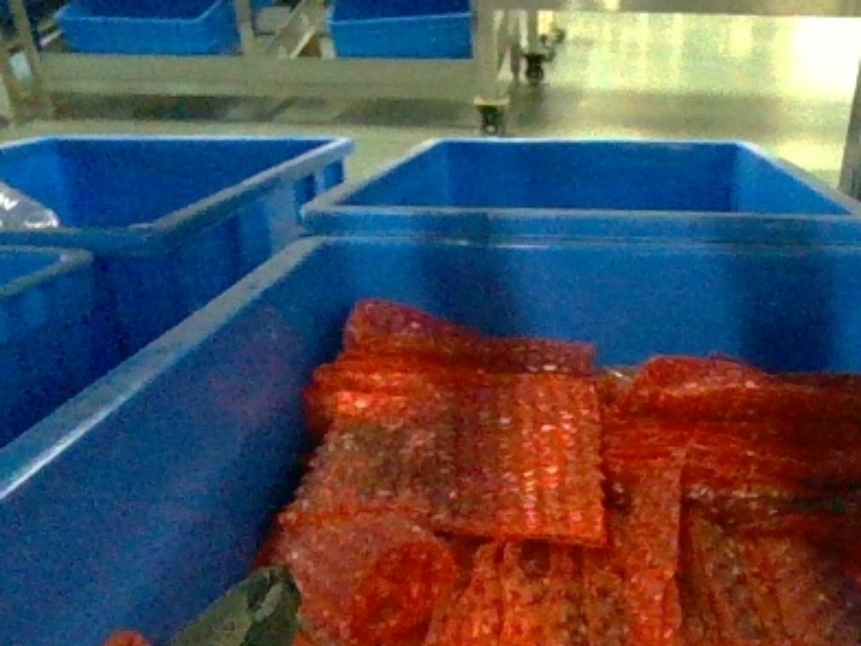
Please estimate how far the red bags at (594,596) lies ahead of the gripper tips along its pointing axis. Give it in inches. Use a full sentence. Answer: The red bags at (594,596) lie ahead of the gripper tips, along the gripper axis, by 7.1 inches.
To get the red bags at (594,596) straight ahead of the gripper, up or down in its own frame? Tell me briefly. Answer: Move down.
